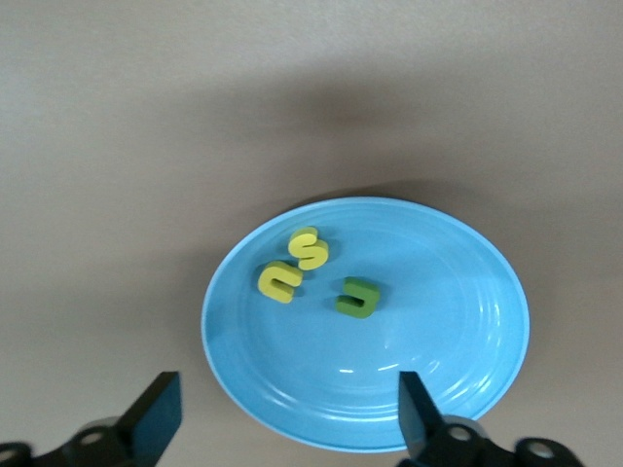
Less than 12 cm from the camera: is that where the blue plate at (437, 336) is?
No.
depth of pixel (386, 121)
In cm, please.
19.4
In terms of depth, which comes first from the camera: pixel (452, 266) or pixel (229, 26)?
pixel (229, 26)
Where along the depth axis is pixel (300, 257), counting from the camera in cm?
21.8
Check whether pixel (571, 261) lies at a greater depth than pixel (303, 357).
No.
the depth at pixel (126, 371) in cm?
28.5
